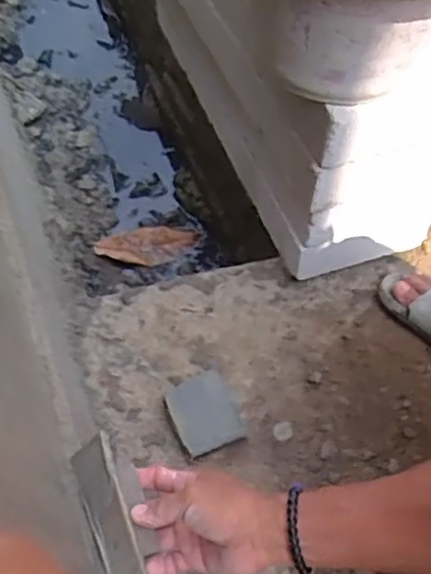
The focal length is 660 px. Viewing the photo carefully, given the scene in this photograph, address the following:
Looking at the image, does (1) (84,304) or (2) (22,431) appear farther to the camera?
(1) (84,304)

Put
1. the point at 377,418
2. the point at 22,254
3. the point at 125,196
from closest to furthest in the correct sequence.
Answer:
the point at 22,254 → the point at 377,418 → the point at 125,196

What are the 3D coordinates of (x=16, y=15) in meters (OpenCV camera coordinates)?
(-0.471, -0.645, 1.625)

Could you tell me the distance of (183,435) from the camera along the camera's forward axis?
2.327ft

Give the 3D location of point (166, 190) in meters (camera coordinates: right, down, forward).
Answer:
(-0.102, -0.204, 1.415)

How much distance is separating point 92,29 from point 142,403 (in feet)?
3.765

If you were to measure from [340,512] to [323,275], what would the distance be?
1.420ft

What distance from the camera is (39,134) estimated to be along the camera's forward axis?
1.460 metres

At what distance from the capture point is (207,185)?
1.303 meters

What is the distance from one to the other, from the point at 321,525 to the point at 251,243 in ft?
2.587

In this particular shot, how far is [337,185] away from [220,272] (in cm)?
21.0

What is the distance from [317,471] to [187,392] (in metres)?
0.168

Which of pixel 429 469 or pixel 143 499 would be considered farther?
pixel 143 499

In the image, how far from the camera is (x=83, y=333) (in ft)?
2.538

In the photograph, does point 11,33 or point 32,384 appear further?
point 11,33

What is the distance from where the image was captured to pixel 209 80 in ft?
3.081

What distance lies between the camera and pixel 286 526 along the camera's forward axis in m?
0.479

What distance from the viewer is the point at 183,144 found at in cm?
136.2

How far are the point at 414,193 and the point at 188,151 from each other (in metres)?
0.653

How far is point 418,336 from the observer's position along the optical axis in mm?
832

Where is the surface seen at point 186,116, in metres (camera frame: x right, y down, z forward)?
(-0.055, -0.324, 1.272)

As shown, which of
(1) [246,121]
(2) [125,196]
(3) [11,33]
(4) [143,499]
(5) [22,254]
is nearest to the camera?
(4) [143,499]

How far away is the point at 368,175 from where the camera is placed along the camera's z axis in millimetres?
717
